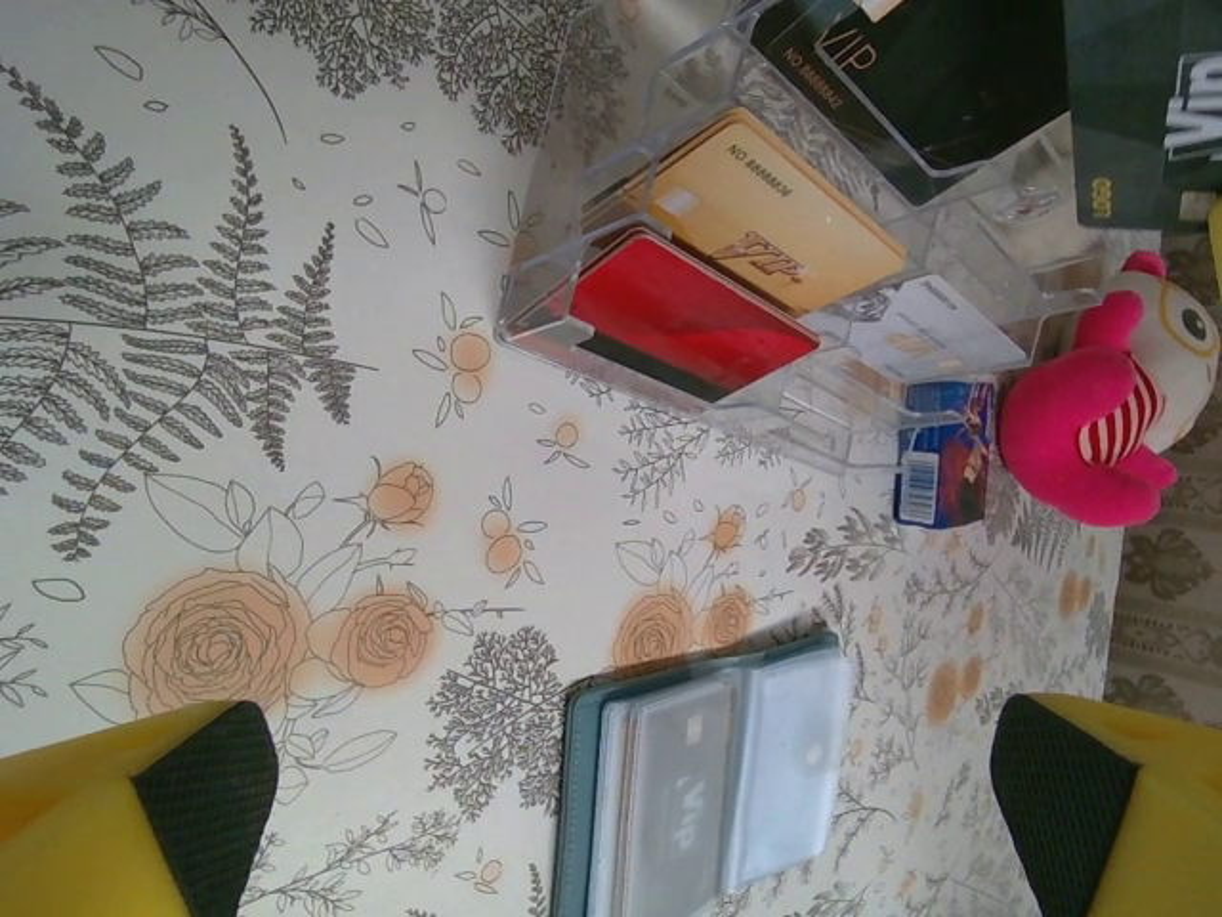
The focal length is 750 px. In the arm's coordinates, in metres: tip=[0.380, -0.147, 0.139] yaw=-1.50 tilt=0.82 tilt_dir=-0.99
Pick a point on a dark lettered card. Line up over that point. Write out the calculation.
Dark lettered card: at (1146, 86)
Spot straight below the gripper: (292, 572)
Gap right in the image ~ 0.129 m
Gap up in the image ~ 0.105 m
Image right, in the arm's axes = (cos(yaw), sin(yaw)) = (cos(-1.50), sin(-1.50)) = (0.071, -0.997)
Image up, in the arm's axes = (-sin(yaw), cos(yaw)) = (0.997, 0.071)
Move = gap right * image right + gap up * image up = 0.129 * (0.071, -0.997) + 0.105 * (0.997, 0.071) = (0.114, -0.121) m
Target = tip + move = (0.380, -0.147) + (0.114, -0.121) = (0.494, -0.268) m
Length of the move = sqrt(0.114**2 + (-0.121)**2) = 0.166 m
Lined up to begin with (within 0.02 m)? 0.166 >= 0.02, so no
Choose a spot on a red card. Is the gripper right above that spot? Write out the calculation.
Red card: at (688, 325)
Spot straight below the gripper: (292, 572)
Gap right in the image ~ 0.103 m
Gap up in the image ~ 0.063 m
Image right, in the arm's axes = (cos(yaw), sin(yaw)) = (cos(-1.50), sin(-1.50)) = (0.071, -0.997)
Image up, in the arm's axes = (-sin(yaw), cos(yaw)) = (0.997, 0.071)
Move = gap right * image right + gap up * image up = 0.103 * (0.071, -0.997) + 0.063 * (0.997, 0.071) = (0.070, -0.098) m
Target = tip + move = (0.380, -0.147) + (0.070, -0.098) = (0.450, -0.245) m
Length of the move = sqrt(0.070**2 + (-0.098)**2) = 0.120 m
Lined up (within 0.02 m)? 0.120 >= 0.02, so no
